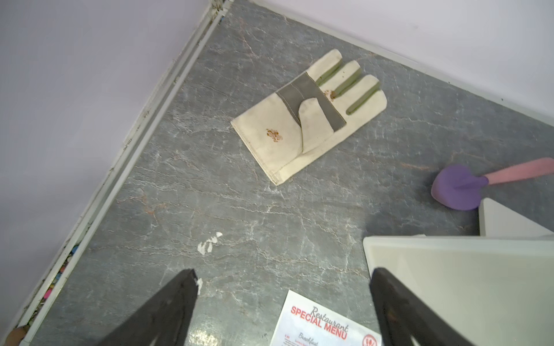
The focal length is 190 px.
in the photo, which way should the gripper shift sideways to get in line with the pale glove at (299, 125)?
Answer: right
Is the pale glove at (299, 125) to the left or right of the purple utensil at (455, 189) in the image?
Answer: left
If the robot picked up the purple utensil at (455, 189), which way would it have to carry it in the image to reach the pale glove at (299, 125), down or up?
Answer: up
